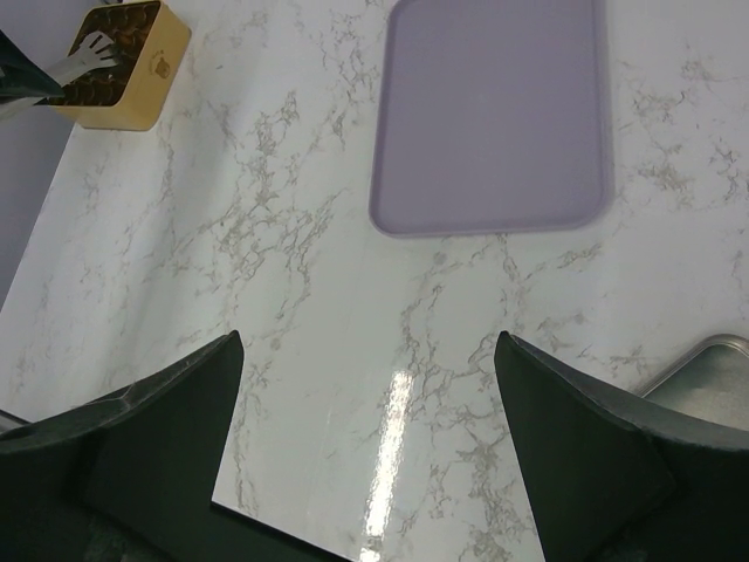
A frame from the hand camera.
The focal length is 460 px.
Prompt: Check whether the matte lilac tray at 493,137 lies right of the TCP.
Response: yes

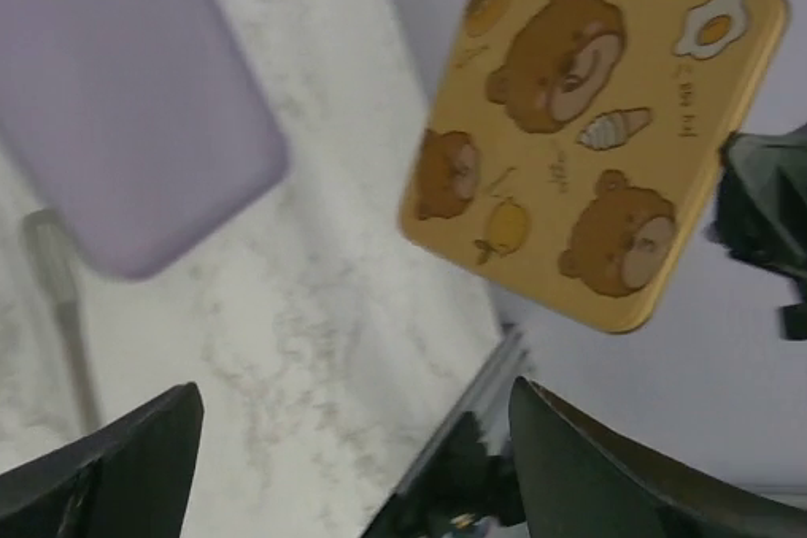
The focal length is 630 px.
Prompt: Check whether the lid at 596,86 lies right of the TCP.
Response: yes

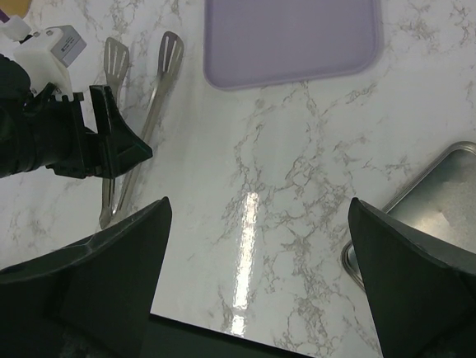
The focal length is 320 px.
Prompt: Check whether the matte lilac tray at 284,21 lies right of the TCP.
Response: yes

